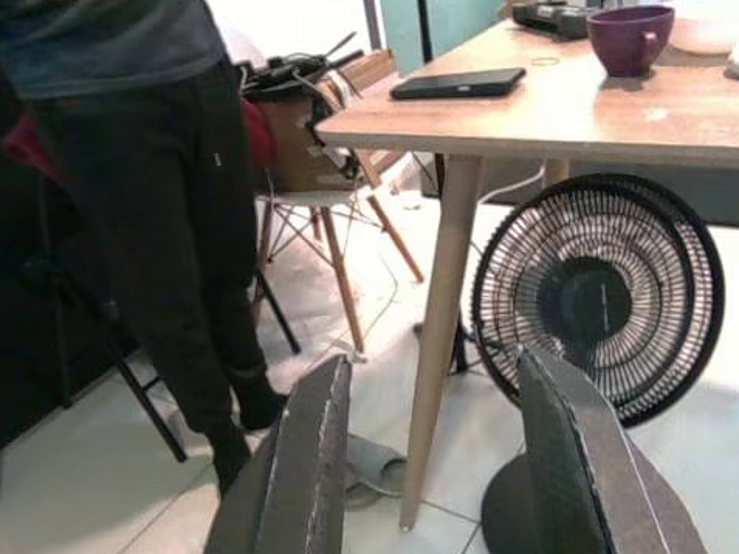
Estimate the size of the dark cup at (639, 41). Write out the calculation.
Actual size ≈ 8.9 cm
Edges: (592, 41), (666, 41)
Size in pixels = 666 − 592 = 74 px
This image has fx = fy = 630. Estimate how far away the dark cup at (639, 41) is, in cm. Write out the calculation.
Distance = focal length × actual size / size in pixels = 630 × 8.9 / 74 = 75.8 cm
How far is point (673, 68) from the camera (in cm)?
80.0
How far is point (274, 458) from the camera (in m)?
0.085
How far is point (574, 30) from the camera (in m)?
1.026
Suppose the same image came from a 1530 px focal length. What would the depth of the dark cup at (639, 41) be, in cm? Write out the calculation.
Distance = focal length × actual size / size in pixels = 1530 × 8.9 / 74 = 184.0 cm
